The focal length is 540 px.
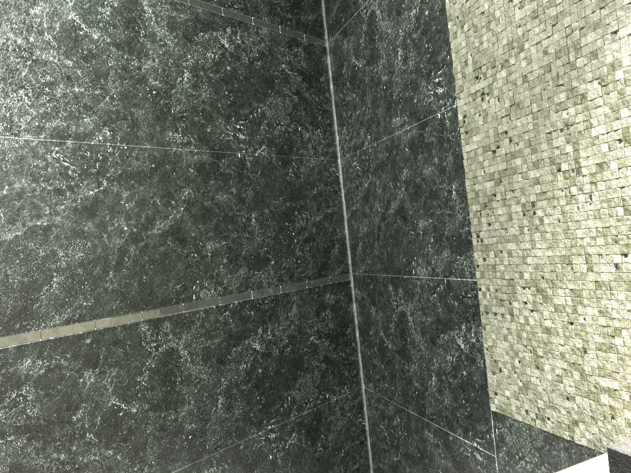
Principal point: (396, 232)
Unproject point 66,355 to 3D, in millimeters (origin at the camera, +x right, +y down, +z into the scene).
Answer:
(-964, 360, 1575)

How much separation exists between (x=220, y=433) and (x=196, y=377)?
0.23 meters

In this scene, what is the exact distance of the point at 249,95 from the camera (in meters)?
2.19

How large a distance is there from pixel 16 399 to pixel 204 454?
0.65m

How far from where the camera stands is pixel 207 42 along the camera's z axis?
6.75ft

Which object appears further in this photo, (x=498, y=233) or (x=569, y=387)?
(x=498, y=233)

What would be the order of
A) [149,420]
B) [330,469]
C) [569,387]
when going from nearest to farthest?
[569,387], [149,420], [330,469]

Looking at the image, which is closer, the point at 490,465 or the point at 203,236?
the point at 490,465

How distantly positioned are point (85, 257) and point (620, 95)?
5.08 feet

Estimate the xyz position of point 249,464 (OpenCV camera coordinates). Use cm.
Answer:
(-56, 88, 204)

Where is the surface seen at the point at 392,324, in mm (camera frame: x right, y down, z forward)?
(-17, 382, 2243)

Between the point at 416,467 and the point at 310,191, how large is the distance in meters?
1.25

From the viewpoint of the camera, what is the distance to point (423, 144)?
188 cm

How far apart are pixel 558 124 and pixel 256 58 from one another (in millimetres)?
1430

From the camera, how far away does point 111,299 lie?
1689 mm

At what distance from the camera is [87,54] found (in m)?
1.69

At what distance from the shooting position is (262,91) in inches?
88.6

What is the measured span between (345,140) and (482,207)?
1094 mm

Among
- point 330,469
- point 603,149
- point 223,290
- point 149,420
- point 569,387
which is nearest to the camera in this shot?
point 603,149

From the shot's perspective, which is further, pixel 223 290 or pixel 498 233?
pixel 223 290

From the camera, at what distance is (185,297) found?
1.89m

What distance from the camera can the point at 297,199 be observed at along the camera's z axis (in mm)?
2359

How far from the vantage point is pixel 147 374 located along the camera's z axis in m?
1.76
